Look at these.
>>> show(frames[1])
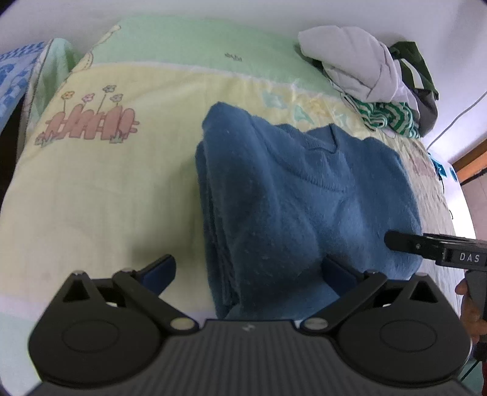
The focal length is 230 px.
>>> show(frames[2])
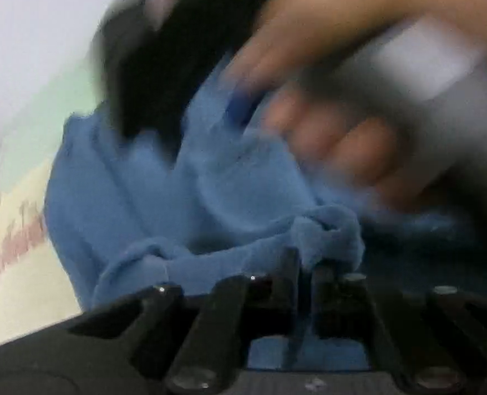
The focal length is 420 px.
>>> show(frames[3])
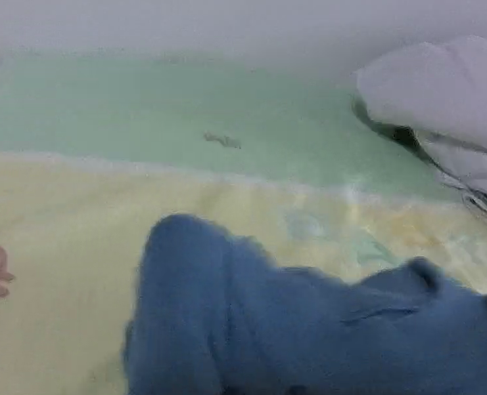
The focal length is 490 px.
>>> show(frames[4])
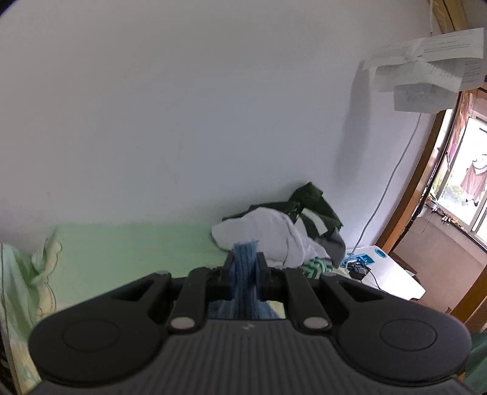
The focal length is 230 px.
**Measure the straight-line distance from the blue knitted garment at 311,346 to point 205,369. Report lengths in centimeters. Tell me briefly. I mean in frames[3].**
Best guess: 3.8 centimeters.

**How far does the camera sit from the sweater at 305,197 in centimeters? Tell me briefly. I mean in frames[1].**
Estimated at 17.2 centimeters.

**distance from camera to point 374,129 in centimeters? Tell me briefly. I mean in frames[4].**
Point 374,129 sits about 77.4 centimeters away.

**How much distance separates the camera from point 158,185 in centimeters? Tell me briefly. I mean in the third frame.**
Roughly 33.1 centimeters.

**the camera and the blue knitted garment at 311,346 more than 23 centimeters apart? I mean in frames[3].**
No.

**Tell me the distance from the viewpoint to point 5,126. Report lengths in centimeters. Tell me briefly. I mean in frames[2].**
Roughly 65.9 centimeters from the viewpoint.

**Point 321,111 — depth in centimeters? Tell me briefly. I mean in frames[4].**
It's roughly 61.4 centimeters from the lens.

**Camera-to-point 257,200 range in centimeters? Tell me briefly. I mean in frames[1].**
About 14.2 centimeters from the camera.

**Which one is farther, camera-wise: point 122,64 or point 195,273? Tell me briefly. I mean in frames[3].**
Point 122,64 is the farther one.

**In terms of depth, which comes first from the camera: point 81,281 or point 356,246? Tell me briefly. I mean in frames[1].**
Closer: point 81,281

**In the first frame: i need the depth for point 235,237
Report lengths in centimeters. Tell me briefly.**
Around 13.5 centimeters.

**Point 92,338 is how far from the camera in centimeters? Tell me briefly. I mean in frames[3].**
21.5 centimeters, roughly.

